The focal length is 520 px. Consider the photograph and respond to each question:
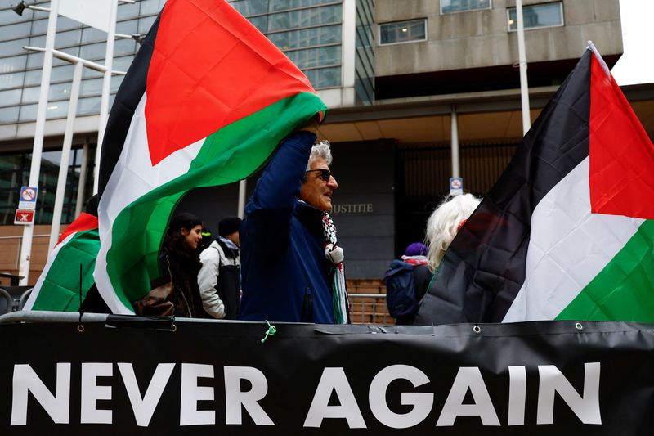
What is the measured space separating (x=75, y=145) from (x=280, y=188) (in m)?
19.2

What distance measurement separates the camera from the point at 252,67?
2375 mm

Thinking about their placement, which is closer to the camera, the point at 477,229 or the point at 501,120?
the point at 477,229

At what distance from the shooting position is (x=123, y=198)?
2.20 meters

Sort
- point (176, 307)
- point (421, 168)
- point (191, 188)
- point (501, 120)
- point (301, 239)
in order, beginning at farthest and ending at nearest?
point (421, 168)
point (501, 120)
point (176, 307)
point (301, 239)
point (191, 188)

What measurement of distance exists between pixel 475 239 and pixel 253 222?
3.19 ft

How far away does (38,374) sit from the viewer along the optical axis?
178cm

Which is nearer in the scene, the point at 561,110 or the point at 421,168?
the point at 561,110

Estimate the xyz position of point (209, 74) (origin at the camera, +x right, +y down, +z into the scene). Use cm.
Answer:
(-54, -66, 237)

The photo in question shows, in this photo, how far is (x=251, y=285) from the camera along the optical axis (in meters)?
2.31

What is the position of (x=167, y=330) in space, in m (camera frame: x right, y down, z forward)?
(-0.54, 0.38, 1.76)

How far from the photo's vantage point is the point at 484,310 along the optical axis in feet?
7.18

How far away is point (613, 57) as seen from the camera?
17188 millimetres

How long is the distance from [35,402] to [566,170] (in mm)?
2260

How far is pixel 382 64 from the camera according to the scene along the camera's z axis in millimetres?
18828

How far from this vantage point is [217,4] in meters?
2.49

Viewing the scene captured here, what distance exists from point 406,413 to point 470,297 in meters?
0.73

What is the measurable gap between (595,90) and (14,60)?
77.7 ft

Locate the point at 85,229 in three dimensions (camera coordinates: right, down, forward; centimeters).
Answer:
(-138, 7, 296)

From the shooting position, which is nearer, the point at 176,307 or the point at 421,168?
the point at 176,307

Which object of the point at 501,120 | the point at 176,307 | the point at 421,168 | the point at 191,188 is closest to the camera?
the point at 191,188

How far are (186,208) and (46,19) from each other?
10.1 m

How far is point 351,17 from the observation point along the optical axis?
1598 cm
